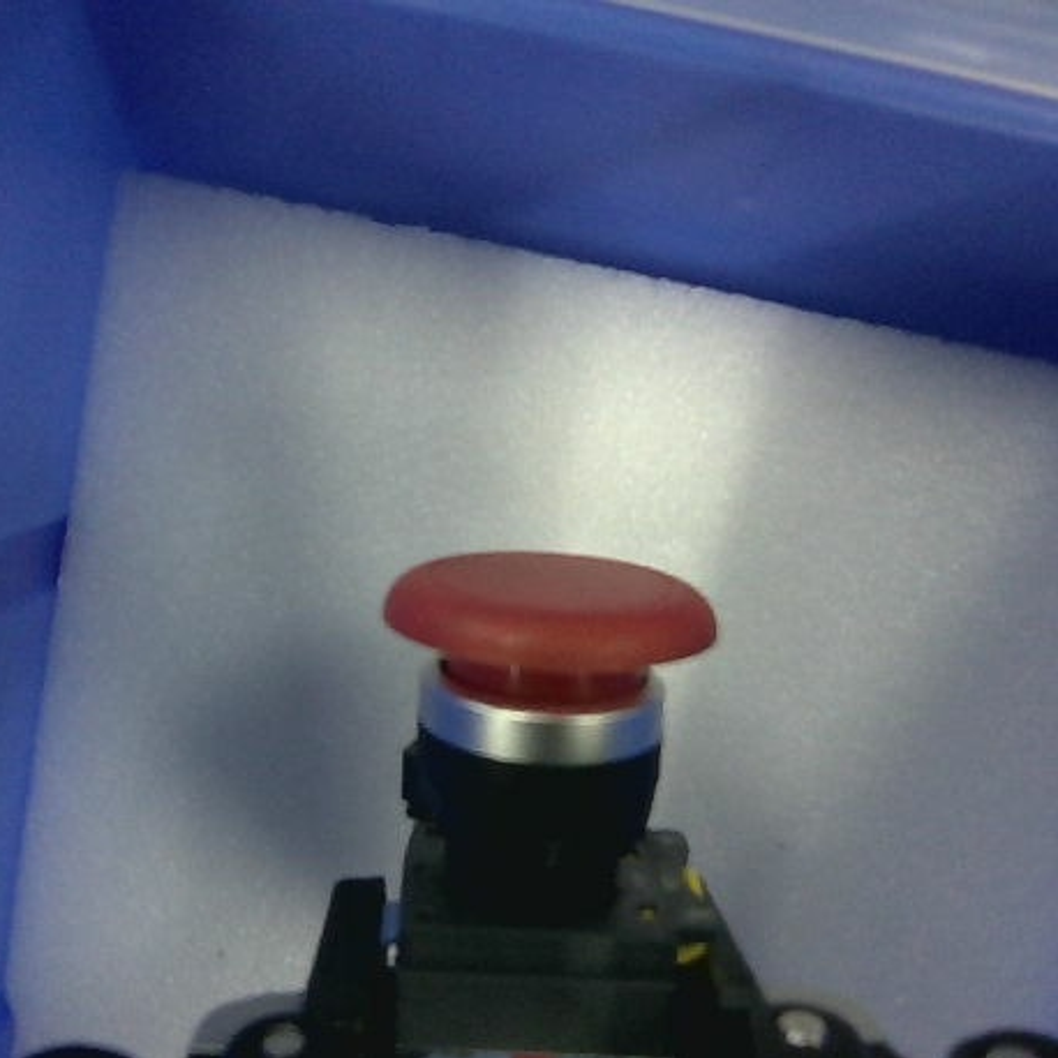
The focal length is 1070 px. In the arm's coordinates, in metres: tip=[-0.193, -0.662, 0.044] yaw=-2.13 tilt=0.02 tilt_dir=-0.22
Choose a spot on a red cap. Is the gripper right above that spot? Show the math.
Red cap: at (527, 629)
Going straight down, the gripper lands at: (515, 941)
Gap right in the picture ≈ 0.000 m
Gap up in the picture ≈ 0.052 m
Picture right, in the arm's axes = (cos(yaw), sin(yaw)) = (cos(-2.13), sin(-2.13)) = (-0.531, -0.848)
Picture up, in the arm's axes = (-sin(yaw), cos(yaw)) = (0.848, -0.531)
Move = gap right · picture right + gap up · picture up = 0.000 · (-0.531, -0.848) + 0.052 · (0.848, -0.531) = (0.044, -0.028) m
New position = tip + move = (-0.193, -0.662) + (0.044, -0.028) = (-0.149, -0.690) m
Length of the move = √(0.044² + (-0.028)²) = 0.052 m
Lined up (within 0.02 m)? 0.052 ≥ 0.02, so no
